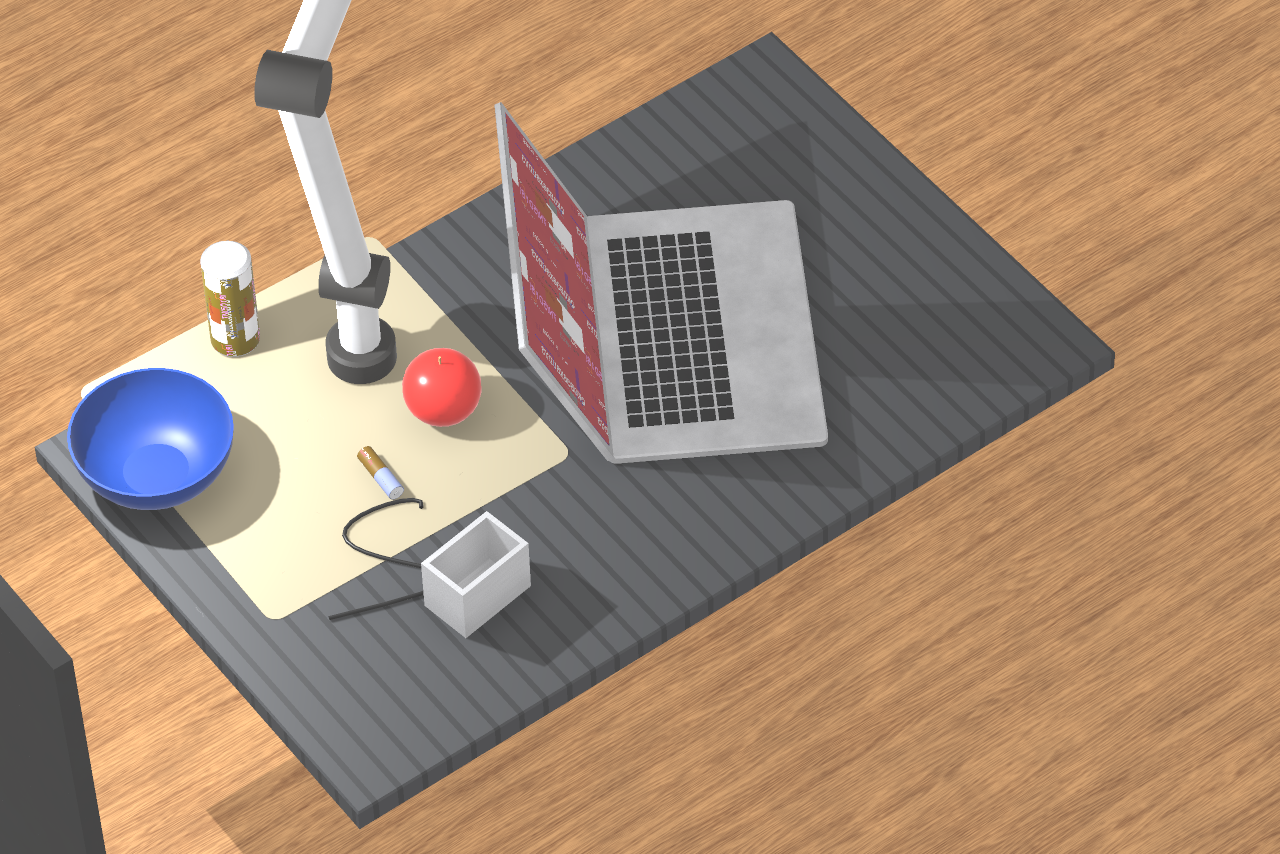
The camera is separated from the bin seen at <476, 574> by 534 centimeters.
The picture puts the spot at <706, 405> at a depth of 546 centimeters.
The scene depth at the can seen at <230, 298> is 545 centimeters.
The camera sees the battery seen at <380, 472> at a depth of 541 centimeters.
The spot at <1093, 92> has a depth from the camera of 664 centimeters.
